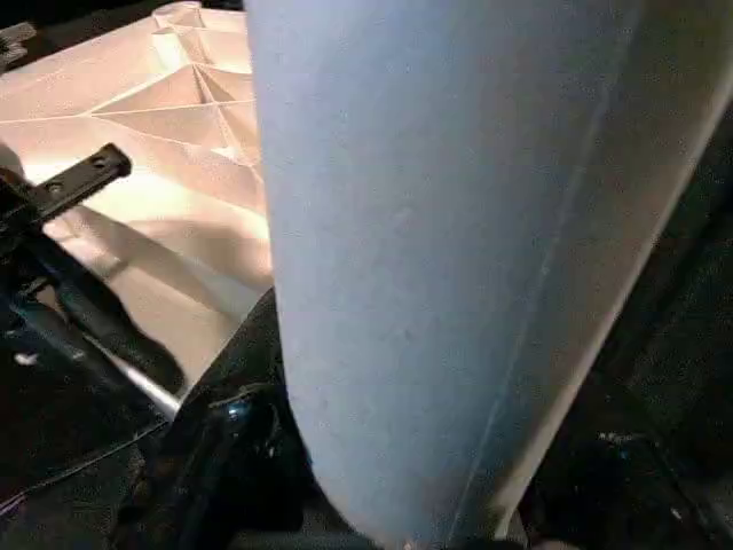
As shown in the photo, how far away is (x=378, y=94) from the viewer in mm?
42

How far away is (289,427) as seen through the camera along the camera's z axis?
7.4cm

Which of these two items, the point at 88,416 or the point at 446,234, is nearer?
the point at 446,234

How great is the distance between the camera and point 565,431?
0.069m

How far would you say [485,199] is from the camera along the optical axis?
4.4cm

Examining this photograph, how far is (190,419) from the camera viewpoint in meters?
0.068

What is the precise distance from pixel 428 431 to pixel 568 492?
0.029 metres

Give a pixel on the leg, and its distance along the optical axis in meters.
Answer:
[458, 251], 0.048 meters

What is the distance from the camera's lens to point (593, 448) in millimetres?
66

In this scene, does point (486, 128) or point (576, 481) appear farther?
point (576, 481)

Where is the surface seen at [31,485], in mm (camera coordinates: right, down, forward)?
(-156, 99, 211)

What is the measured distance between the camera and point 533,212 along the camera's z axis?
0.045 meters

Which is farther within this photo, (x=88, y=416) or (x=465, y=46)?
(x=88, y=416)

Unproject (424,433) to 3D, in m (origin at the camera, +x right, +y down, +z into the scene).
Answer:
(0.008, 0.022, 0.062)

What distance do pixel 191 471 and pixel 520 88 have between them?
2.39 inches

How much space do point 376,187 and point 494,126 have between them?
0.042 ft

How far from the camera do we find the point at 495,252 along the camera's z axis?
0.047 metres
